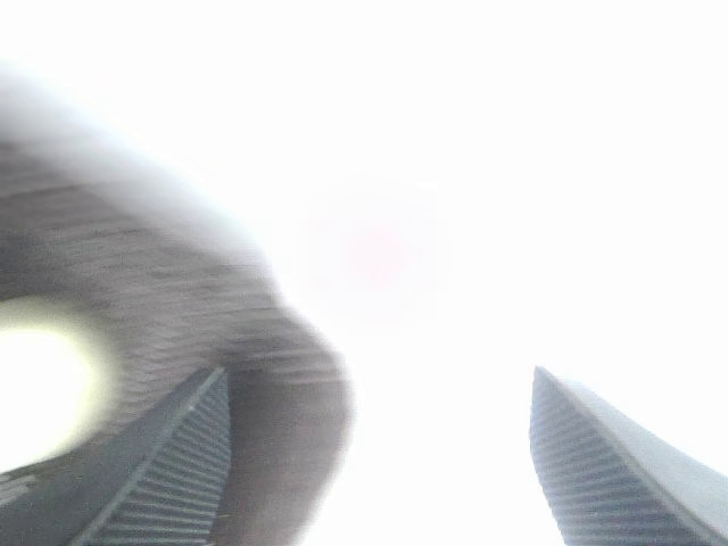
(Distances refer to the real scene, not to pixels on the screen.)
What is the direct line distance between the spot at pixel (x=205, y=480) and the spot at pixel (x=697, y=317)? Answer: around 0.225 m
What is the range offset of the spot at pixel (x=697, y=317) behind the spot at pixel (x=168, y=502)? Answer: around 0.161 m
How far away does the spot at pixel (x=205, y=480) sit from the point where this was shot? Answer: around 0.106 m
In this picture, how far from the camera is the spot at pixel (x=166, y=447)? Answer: around 0.090 m
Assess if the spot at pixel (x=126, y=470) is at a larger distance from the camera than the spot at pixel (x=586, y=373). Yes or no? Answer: no
